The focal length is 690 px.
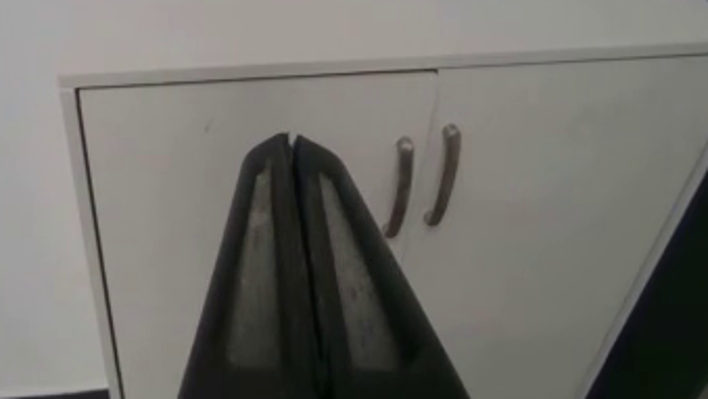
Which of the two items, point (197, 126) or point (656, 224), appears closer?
point (197, 126)

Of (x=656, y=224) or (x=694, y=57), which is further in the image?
(x=656, y=224)

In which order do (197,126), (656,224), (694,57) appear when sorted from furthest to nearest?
(656,224), (694,57), (197,126)

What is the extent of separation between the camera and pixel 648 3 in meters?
0.558

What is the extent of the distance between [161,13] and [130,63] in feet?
0.261

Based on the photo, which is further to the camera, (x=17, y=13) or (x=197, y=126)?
(x=17, y=13)

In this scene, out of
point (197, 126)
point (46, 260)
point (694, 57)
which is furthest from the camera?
point (46, 260)

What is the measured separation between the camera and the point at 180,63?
1.301 feet

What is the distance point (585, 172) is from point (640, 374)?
1.480 ft

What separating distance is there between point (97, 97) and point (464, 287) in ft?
1.159

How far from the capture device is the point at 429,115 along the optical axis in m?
0.473

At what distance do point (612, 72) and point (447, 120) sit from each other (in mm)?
118

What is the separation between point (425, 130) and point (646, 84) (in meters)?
0.164

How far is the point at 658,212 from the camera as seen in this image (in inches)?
24.27

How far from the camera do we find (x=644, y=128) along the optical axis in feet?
1.799

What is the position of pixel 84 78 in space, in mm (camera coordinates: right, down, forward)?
(-155, -70, 377)

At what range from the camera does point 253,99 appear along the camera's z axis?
16.69 inches

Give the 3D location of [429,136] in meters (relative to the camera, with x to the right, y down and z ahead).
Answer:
(0.049, -0.044, 0.490)

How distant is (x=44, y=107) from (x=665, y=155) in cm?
57.0

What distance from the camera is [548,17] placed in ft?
1.681

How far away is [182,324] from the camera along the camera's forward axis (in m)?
0.530

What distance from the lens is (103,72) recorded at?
0.380 meters

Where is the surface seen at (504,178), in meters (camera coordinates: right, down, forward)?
(0.108, -0.016, 0.538)
